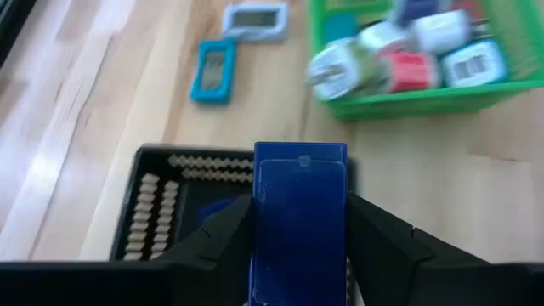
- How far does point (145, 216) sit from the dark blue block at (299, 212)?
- approx. 150 millimeters
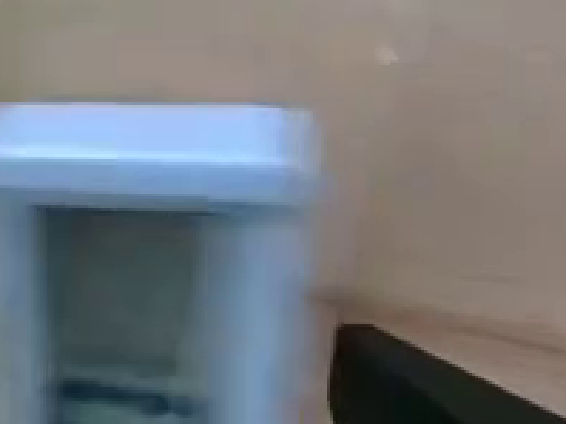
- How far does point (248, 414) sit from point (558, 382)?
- approx. 41 millimeters
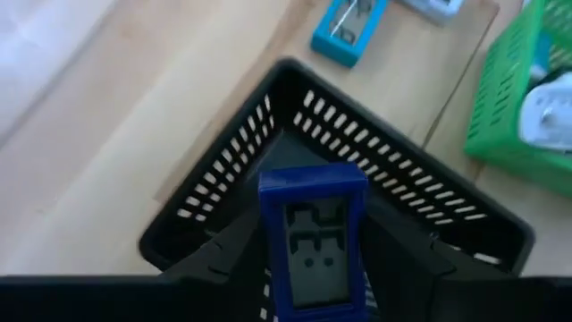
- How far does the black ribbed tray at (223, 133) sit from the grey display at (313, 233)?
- approx. 64 millimeters
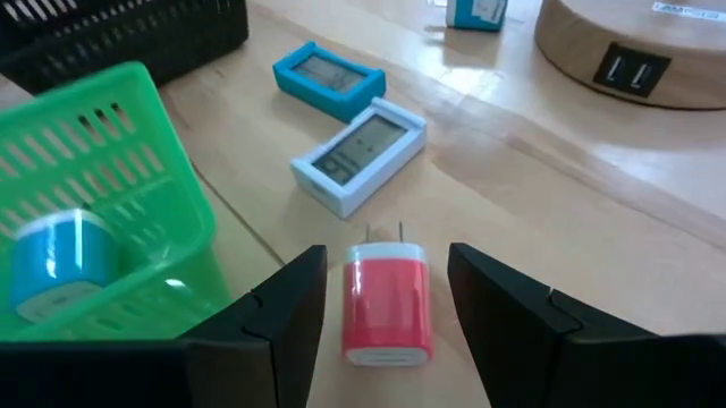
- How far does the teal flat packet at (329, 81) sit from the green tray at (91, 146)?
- approx. 125 millimeters
